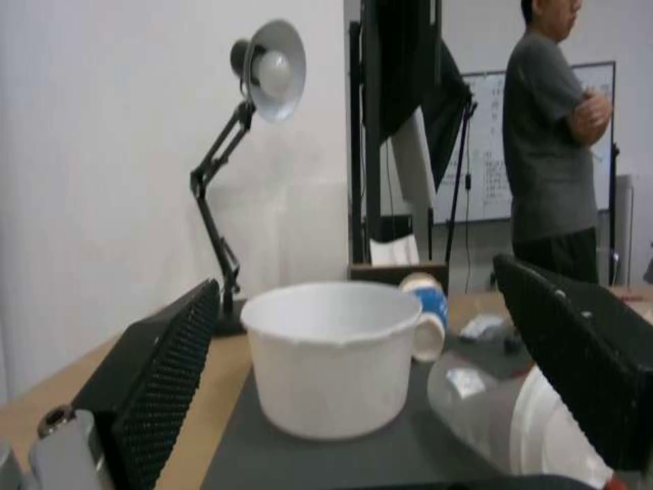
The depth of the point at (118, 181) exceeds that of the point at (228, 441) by 493 mm.
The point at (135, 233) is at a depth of 841 mm.
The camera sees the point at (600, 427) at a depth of 75 mm.
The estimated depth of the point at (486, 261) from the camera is 2959 mm.
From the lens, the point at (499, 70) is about 2607 mm away.
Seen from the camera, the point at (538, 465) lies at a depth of 223 mm.
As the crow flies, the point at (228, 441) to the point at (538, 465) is 272 mm.
